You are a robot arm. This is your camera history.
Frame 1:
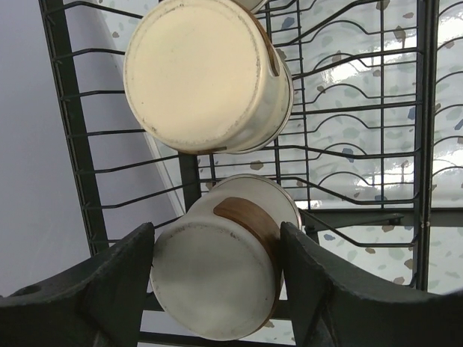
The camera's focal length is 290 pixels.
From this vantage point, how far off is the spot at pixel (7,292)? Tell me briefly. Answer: The spot at pixel (7,292) sits about 23.7cm away.
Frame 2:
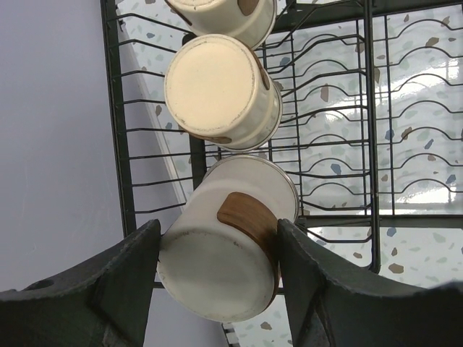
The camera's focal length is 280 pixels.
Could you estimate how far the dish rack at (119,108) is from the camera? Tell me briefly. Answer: The camera is 24.3cm from the dish rack at (119,108).
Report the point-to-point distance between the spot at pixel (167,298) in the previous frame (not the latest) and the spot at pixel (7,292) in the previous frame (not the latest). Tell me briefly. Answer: It comes to 18.3cm.
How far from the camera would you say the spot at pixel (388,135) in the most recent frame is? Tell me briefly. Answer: Roughly 40.1cm from the viewpoint.
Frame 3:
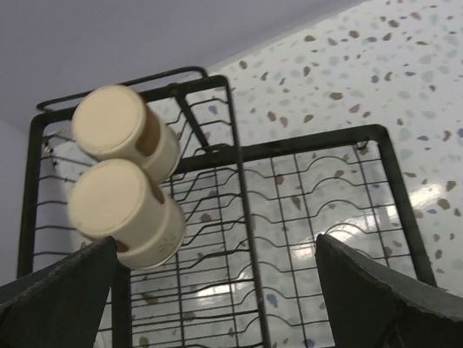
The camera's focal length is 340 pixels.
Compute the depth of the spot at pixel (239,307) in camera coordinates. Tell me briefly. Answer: Maybe 46.6cm.
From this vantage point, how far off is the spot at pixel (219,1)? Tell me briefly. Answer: Its depth is about 52.7cm.
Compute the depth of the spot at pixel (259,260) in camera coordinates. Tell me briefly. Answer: Depth: 48.5cm.
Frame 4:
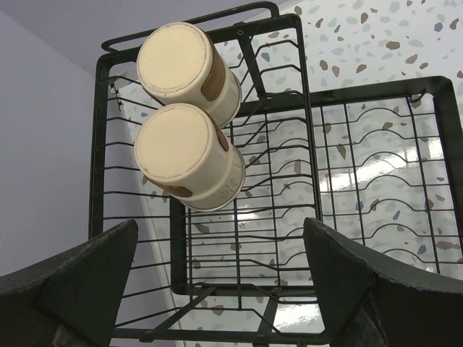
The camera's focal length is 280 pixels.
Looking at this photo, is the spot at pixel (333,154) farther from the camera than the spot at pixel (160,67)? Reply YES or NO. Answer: YES.
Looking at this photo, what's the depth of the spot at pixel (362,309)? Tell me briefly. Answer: 8.3cm, roughly.
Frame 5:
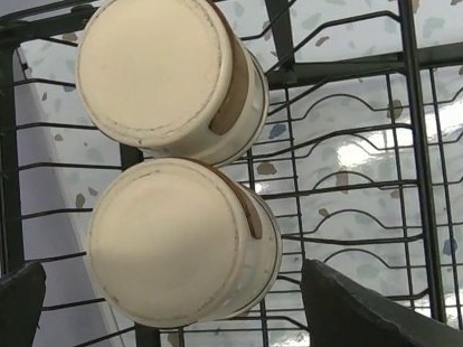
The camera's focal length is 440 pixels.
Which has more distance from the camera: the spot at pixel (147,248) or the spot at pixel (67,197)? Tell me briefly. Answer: That would be the spot at pixel (67,197).
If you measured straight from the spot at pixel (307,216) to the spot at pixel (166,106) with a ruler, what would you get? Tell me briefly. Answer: Just about 27.7cm.
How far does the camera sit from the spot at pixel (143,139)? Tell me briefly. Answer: That's 16.8cm.
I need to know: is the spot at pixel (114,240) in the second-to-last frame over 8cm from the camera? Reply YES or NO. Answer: YES.
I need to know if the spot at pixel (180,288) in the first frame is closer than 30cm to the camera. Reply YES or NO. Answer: YES.
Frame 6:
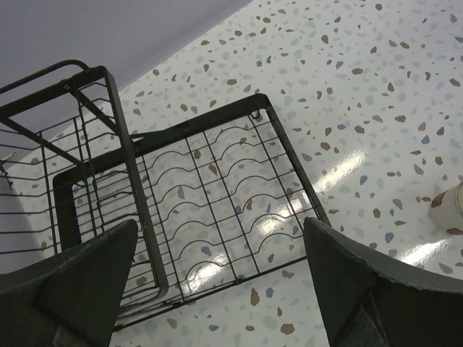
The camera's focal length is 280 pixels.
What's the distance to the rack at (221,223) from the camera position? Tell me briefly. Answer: Roughly 48.3cm from the viewpoint.
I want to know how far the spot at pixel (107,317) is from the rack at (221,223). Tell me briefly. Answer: Roughly 37.4cm.
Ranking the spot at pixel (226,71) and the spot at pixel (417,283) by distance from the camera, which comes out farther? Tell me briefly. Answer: It's the spot at pixel (226,71).
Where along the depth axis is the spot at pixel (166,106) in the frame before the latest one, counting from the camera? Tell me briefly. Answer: I'd estimate 16.6cm.
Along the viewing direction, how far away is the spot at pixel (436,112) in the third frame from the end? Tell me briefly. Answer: I'd say 40.2cm.
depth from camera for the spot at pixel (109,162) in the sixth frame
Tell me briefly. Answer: The depth is 51.9cm.
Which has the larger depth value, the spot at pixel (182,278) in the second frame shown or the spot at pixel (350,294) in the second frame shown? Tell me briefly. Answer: The spot at pixel (182,278) in the second frame shown is further.
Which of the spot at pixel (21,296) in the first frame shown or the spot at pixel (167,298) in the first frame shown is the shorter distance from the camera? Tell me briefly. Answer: The spot at pixel (21,296) in the first frame shown is the nearer one.
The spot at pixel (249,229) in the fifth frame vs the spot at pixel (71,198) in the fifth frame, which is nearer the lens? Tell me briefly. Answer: Looks like the spot at pixel (249,229) in the fifth frame.
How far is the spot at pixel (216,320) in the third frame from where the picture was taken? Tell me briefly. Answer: I'd say 46.8cm.
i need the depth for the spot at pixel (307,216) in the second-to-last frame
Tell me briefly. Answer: 41.7cm from the camera.
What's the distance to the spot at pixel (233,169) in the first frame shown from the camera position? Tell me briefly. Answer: The depth is 42.0cm.
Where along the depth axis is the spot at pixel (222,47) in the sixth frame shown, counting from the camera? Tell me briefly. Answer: Close to 62.1cm.
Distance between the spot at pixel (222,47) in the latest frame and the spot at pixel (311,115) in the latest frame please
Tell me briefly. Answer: Somewhere around 25.6cm.
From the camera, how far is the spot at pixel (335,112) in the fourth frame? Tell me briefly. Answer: Its depth is about 44.8cm.
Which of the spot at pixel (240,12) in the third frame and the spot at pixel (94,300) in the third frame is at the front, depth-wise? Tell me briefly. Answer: The spot at pixel (94,300) in the third frame.
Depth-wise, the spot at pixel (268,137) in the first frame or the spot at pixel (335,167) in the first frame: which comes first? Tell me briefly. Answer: Going with the spot at pixel (268,137) in the first frame.
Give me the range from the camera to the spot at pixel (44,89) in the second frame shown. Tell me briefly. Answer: The depth is 33.8cm.
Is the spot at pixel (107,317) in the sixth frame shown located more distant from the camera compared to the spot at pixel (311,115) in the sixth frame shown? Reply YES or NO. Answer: NO.
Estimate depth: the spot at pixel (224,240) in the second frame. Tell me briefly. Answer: Roughly 12.9cm from the viewpoint.
